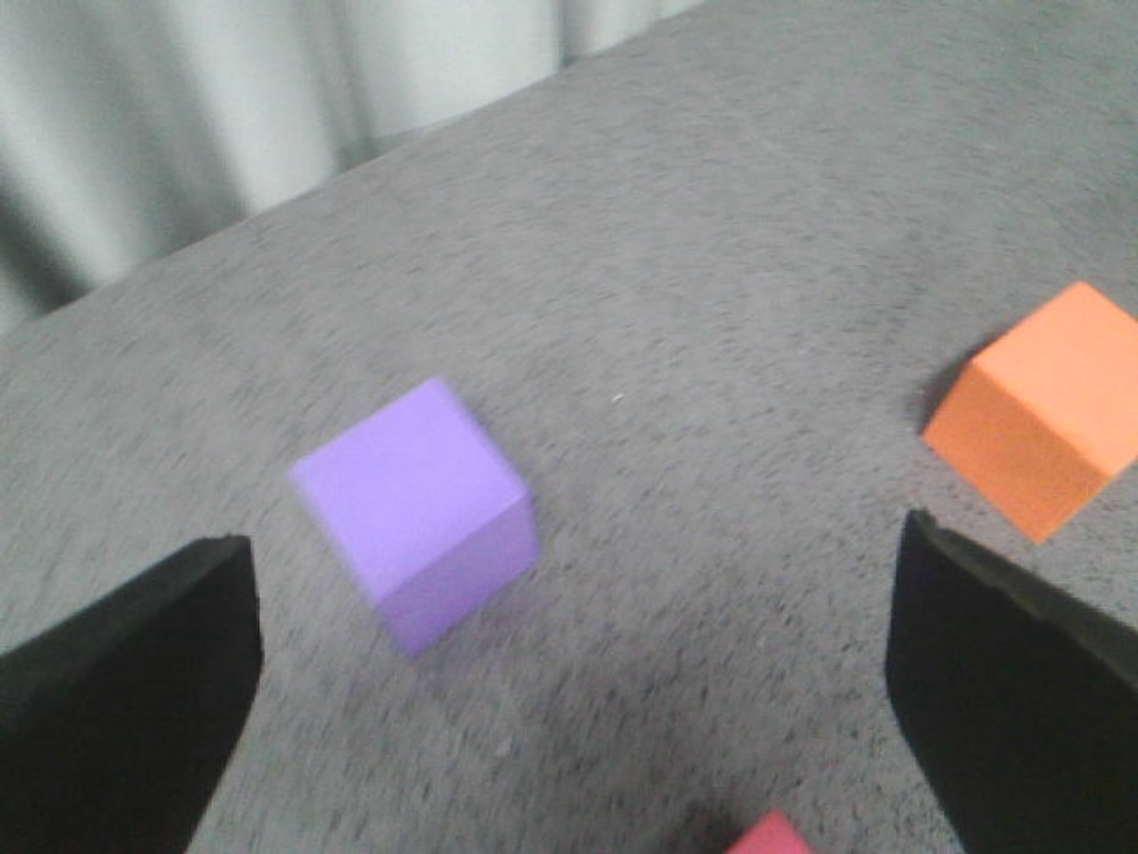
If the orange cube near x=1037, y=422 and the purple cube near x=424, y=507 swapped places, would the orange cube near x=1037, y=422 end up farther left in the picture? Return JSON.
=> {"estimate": "yes"}
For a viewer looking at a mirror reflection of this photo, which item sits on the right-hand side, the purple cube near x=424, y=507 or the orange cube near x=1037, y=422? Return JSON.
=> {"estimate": "the purple cube"}
